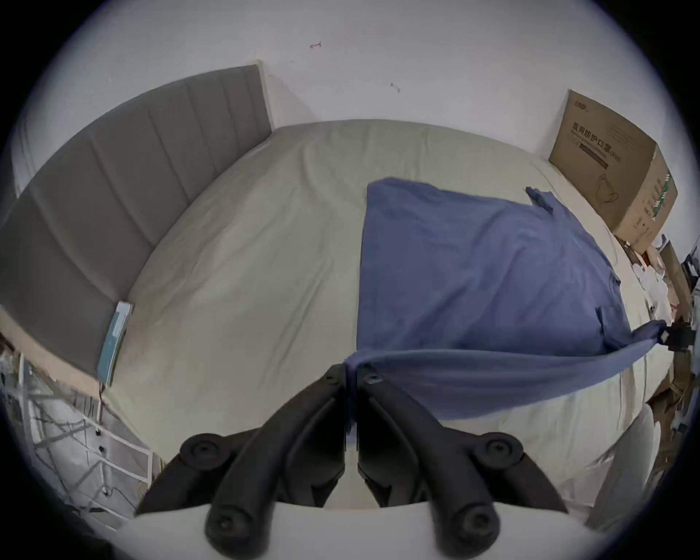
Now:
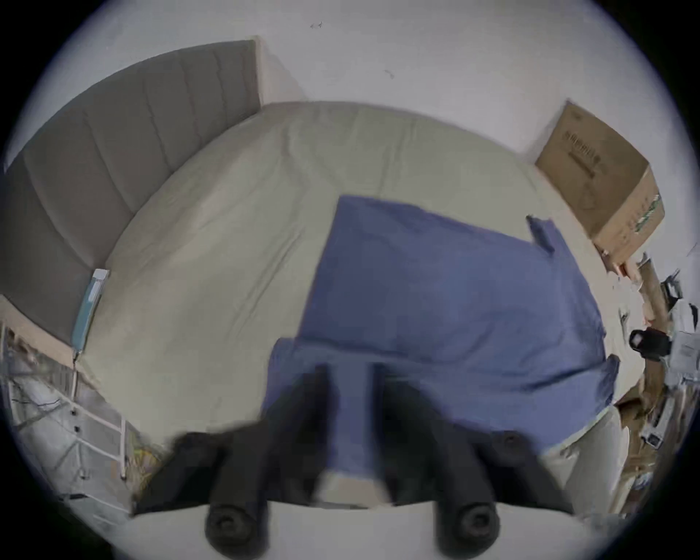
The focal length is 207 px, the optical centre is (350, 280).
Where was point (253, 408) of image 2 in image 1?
hidden
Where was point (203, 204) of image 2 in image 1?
[226, 233]
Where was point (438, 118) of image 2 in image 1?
[447, 124]
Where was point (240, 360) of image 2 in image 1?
[281, 397]
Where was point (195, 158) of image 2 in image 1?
[212, 186]
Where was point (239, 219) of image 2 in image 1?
[266, 247]
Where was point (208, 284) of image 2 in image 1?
[240, 318]
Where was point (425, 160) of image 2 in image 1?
[445, 169]
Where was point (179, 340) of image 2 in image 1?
[213, 377]
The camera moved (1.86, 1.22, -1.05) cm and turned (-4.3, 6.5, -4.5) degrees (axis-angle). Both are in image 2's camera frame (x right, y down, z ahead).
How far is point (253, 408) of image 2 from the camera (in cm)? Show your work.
Same point in image 1: hidden, so can't triangulate
Depth by eye ~ 16.3 cm
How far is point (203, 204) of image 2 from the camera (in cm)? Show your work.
Same point in image 1: (226, 233)
Lens distortion: too large to triangulate
Depth by eye ~ 29.9 cm
